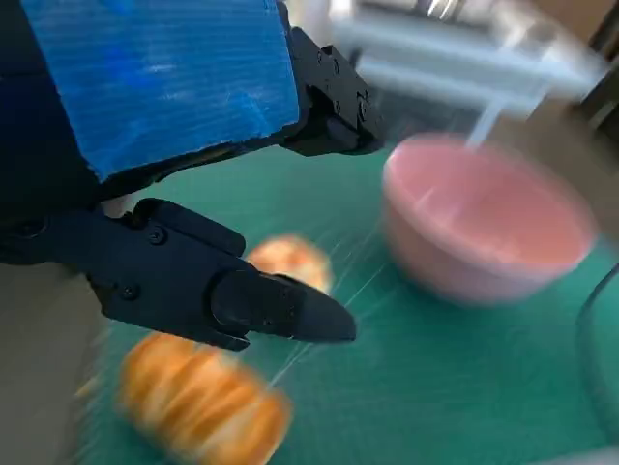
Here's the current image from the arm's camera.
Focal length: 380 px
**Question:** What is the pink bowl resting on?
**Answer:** A green surface

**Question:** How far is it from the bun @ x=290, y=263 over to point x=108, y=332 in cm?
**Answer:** 15.1 cm

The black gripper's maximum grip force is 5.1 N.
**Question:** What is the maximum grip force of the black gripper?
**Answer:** The black gripper's maximum grip force is 5.1 N.

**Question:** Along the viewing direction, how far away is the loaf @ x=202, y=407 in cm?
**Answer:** 21.4 cm

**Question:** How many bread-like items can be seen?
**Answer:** Two

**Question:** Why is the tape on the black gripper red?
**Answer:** The tape on the gripper is blue, not red.

